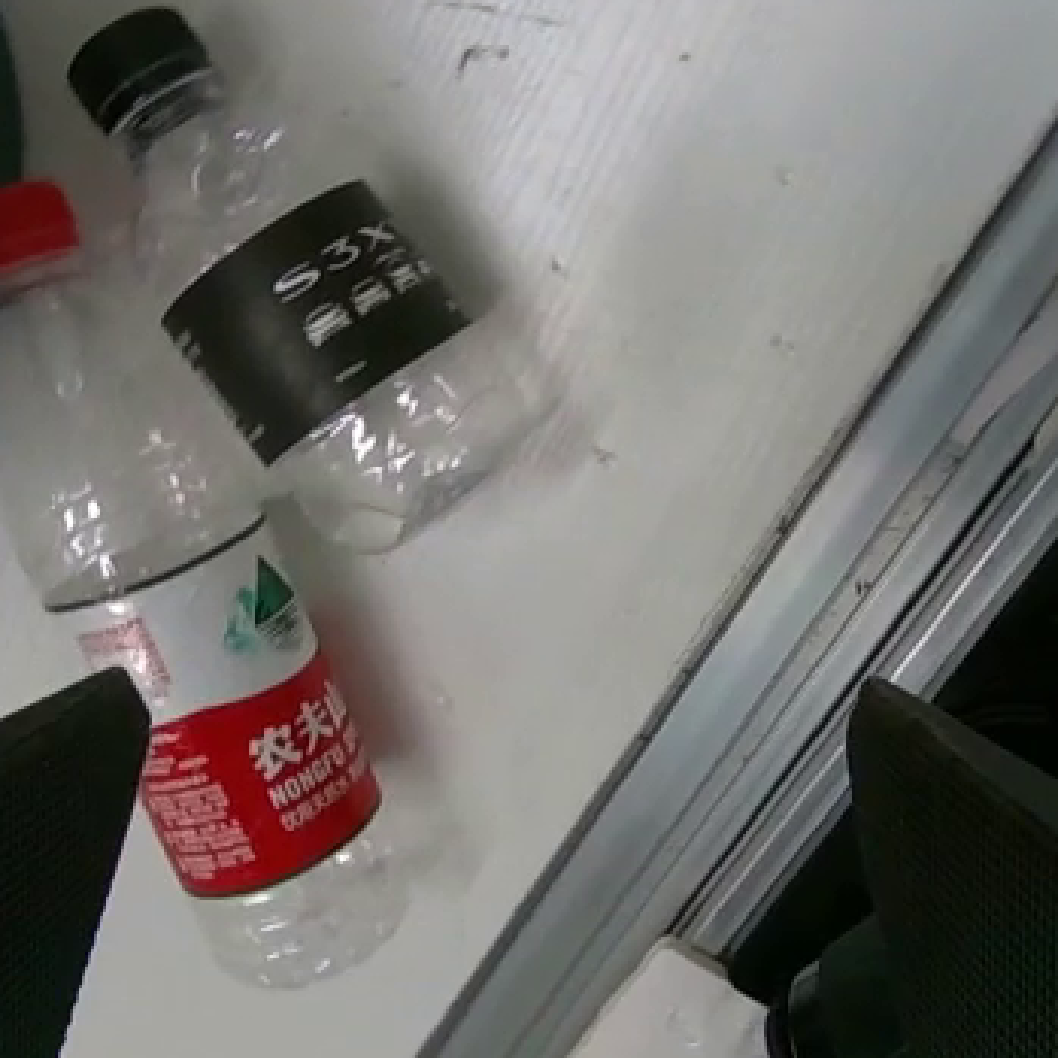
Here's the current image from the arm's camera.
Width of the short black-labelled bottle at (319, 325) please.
5.7 cm

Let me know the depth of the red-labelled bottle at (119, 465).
30.7 cm

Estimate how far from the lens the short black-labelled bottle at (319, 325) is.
26.4 cm

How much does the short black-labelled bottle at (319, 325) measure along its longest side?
13.5 cm

